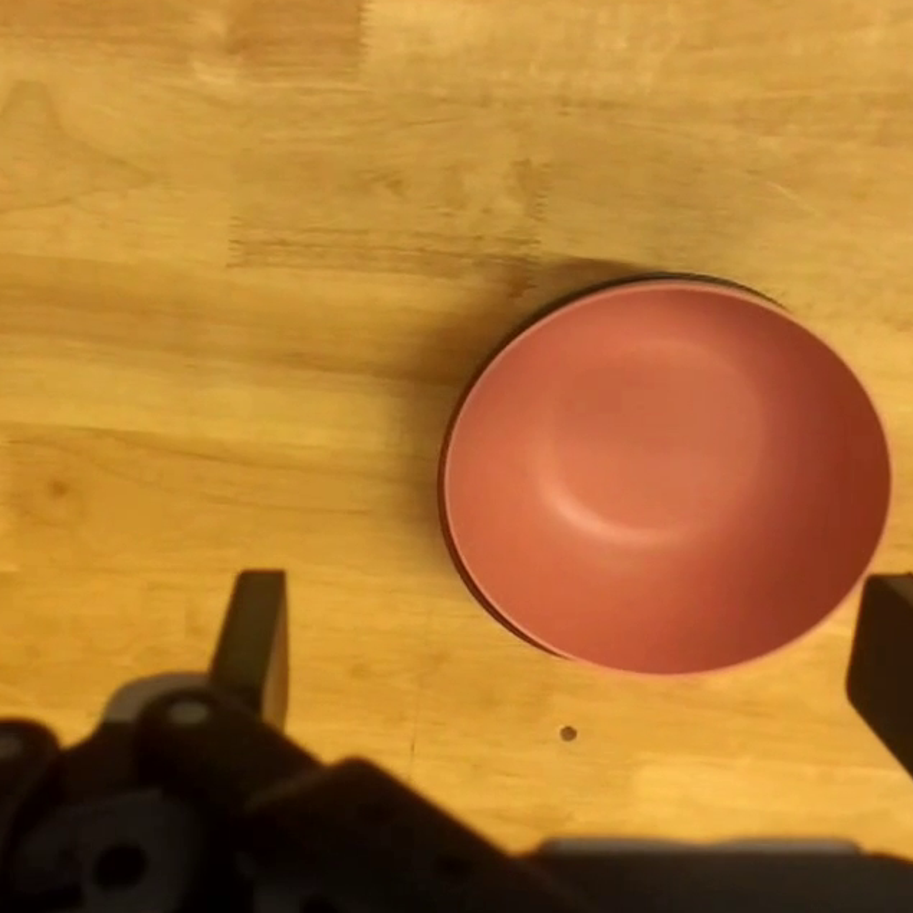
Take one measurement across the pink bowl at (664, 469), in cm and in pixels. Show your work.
Actual size ~ 19.0 cm
Opposite edges: (440, 474), (889, 474)
Size in the image = 889 - 440 = 449 px
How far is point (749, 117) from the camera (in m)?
0.448
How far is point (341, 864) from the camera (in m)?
0.085
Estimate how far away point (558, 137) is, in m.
0.450
